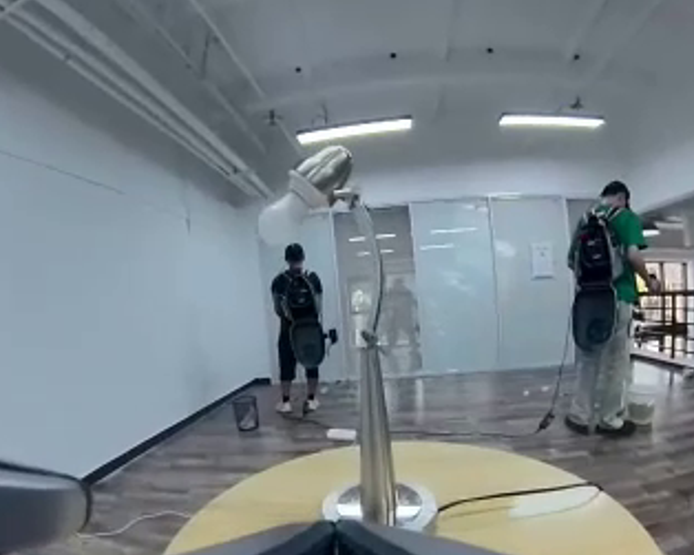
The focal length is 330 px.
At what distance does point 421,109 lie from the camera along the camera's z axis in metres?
4.568

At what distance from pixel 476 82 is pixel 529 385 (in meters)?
3.531

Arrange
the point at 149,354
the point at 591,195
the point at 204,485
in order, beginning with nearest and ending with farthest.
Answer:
the point at 204,485 < the point at 149,354 < the point at 591,195

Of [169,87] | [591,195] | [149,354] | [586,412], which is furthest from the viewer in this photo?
[591,195]

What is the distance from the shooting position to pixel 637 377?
3.095 m

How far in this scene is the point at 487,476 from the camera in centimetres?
44.0

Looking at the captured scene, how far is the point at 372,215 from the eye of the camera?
4.888 meters

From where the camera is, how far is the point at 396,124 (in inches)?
140.35

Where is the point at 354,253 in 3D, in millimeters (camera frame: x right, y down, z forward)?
(112, -354, 4890)

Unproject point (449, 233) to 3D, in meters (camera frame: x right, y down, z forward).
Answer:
(1.415, -0.637, 4.635)

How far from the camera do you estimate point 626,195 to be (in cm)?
200.9

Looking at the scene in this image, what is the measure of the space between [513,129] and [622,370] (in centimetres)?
379.6

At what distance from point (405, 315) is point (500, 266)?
1.466 m

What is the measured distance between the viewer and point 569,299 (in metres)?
4.170

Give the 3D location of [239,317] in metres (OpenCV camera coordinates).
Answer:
(-1.448, 0.505, 4.360)

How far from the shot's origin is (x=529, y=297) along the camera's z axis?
4289mm

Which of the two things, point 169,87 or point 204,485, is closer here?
point 204,485

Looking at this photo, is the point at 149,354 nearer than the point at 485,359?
Yes

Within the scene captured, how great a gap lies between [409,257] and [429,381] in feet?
5.685

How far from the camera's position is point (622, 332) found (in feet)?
6.438

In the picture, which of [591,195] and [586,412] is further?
[591,195]

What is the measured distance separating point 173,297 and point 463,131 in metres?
4.348

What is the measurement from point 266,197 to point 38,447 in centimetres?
431.3
